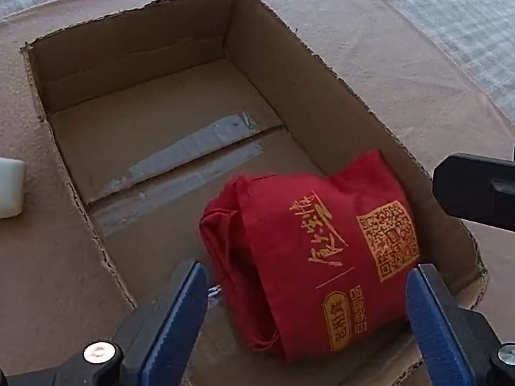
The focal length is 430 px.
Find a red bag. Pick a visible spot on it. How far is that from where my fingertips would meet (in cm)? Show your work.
Where the fingertips would meet: at (306, 267), depth ≈ 13.1 cm
Red bag: at (314, 257), depth ≈ 20.1 cm
Ahead = object depth − fingertip depth = 20.1 − 13.1 = 7.0 cm
Right of the fingertips ≈ 0.4 cm
Down from the fingertips ≈ 1.4 cm
Distance = √(ahead² + right² + down²) = √(7.0² + 0.4² + 1.4²) = 7.1 cm
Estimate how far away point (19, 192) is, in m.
0.203
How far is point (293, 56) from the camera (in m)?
0.285
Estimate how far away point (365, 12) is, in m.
0.454
